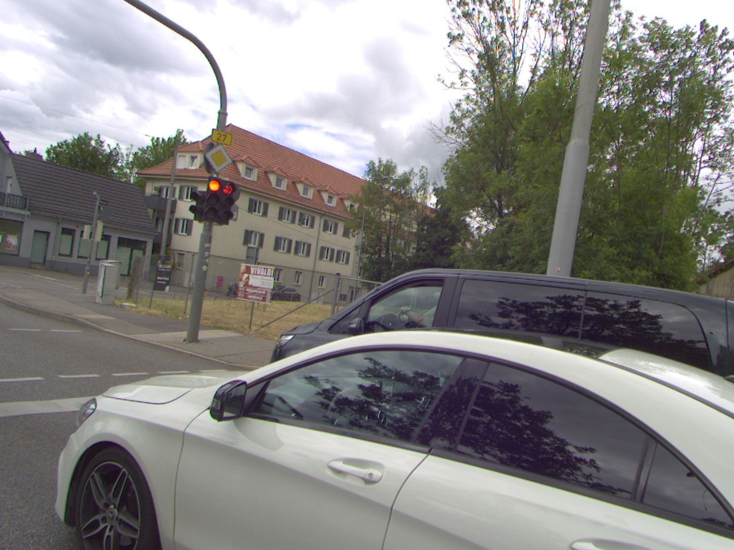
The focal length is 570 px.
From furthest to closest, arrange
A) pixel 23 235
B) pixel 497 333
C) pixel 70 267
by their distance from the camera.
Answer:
pixel 70 267, pixel 23 235, pixel 497 333

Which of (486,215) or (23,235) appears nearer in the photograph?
(486,215)

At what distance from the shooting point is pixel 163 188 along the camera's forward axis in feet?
177

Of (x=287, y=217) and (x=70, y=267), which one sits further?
(x=287, y=217)

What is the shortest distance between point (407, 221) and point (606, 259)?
3313 cm

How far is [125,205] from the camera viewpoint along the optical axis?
151ft

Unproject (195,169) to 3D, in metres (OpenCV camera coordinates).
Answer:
(-15.07, -8.95, 52.60)

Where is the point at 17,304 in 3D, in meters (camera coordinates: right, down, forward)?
(-8.49, 0.73, 14.80)

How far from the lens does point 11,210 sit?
3802 cm

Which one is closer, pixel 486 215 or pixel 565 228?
pixel 565 228

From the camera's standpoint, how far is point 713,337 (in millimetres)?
3740

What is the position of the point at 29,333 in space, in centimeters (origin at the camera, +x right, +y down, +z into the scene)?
(-603, 103, 1082)

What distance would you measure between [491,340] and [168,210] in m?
47.5

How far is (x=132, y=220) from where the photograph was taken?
45.6 meters

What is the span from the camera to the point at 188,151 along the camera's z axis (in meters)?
53.0

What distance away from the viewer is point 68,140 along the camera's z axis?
5381cm

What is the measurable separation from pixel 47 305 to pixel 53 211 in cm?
2856

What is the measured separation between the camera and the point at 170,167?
54833 mm

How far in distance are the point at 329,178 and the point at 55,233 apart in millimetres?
32054

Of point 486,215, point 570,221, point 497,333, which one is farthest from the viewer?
point 486,215

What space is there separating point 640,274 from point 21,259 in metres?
39.6

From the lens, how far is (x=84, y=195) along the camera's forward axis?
43.7 m

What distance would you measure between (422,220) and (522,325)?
45227mm
